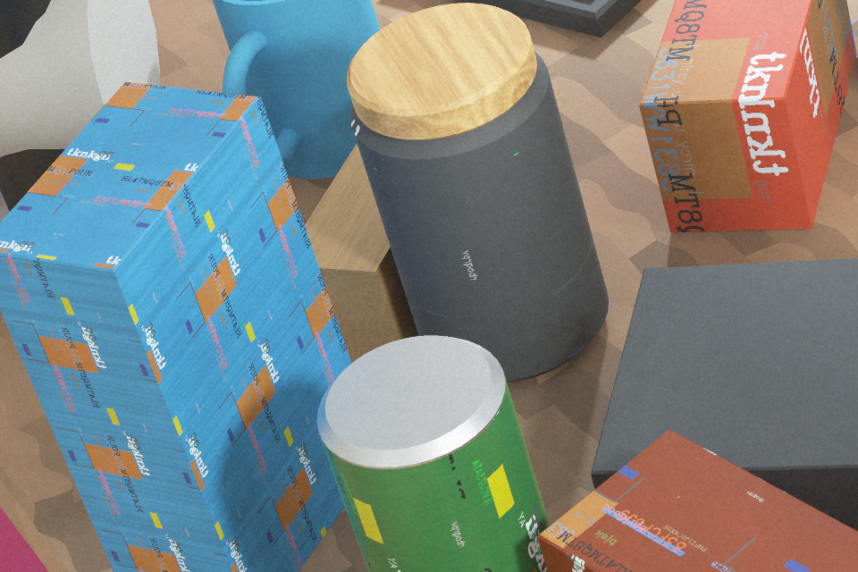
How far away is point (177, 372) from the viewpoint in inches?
40.62

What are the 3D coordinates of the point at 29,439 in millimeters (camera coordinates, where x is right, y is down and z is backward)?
(-167, 64, -1223)

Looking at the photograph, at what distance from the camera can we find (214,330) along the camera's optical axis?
3.440ft

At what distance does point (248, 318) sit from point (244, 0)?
11.50 inches

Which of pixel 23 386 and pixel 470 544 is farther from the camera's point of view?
pixel 23 386

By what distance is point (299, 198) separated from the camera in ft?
4.302

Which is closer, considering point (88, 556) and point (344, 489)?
point (344, 489)

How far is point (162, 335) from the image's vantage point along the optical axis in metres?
1.021

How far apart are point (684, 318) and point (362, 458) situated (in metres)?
0.176

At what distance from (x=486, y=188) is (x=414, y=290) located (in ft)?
0.226

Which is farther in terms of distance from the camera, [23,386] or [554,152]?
[23,386]

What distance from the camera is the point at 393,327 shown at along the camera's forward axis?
3.900 feet

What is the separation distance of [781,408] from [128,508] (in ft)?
0.799

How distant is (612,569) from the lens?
3.168ft

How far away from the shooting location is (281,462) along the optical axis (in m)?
1.097

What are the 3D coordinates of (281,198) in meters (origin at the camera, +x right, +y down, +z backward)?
(-0.054, -0.032, -1.075)

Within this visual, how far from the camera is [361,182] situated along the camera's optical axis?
1221 mm

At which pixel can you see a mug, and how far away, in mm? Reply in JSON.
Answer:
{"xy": [298, 72], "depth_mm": 1284}
